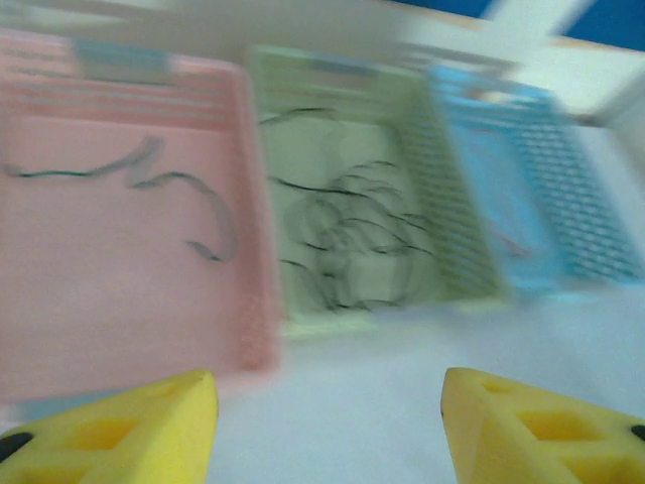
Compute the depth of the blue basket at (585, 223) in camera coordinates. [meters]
0.491 m.
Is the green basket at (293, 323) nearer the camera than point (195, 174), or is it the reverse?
The green basket at (293, 323).
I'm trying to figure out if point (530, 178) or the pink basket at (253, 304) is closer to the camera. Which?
The pink basket at (253, 304).
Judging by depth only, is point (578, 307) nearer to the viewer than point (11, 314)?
No.
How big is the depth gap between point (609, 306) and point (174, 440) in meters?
0.438 m.
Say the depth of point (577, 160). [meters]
0.505 m.
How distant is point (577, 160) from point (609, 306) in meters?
0.193 m.
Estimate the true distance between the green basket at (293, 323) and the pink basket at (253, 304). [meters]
0.048 m.
